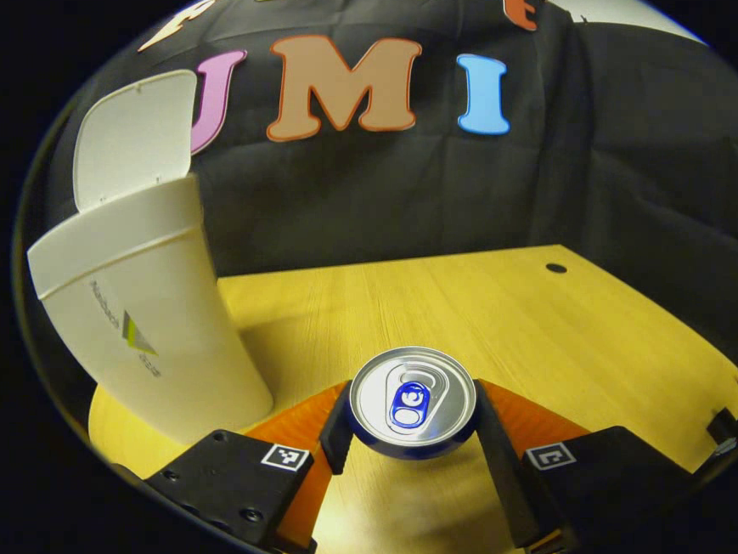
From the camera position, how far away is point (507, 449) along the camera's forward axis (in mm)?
66

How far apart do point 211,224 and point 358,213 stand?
1.191 feet

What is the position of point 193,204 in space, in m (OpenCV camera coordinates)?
(-0.132, -0.057, 0.160)

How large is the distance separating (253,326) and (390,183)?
436 millimetres

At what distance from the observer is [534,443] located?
0.064m

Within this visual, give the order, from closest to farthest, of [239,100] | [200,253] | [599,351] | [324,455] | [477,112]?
[324,455] → [200,253] → [599,351] → [239,100] → [477,112]

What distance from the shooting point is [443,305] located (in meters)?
0.441

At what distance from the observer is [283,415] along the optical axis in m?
0.103

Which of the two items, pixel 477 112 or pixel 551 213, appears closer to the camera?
pixel 477 112

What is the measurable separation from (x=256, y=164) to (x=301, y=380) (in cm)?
48.1

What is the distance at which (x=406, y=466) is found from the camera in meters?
0.196

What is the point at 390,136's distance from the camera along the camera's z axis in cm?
51.0

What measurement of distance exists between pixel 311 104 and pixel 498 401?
59.9 cm

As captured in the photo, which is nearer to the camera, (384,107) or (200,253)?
(200,253)

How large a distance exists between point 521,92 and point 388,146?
1.262ft

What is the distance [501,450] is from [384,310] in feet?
1.241

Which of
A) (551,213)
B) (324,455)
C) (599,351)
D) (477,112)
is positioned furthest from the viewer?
(551,213)

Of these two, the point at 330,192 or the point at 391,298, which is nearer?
the point at 391,298

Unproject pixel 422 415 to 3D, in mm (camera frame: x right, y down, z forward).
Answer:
(21, 71, 104)

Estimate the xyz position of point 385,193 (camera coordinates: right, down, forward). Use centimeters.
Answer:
(3.2, -21.5, 58.1)

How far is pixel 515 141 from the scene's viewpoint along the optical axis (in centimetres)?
50.6

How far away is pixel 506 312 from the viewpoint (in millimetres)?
392

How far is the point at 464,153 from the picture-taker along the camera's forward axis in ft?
1.753
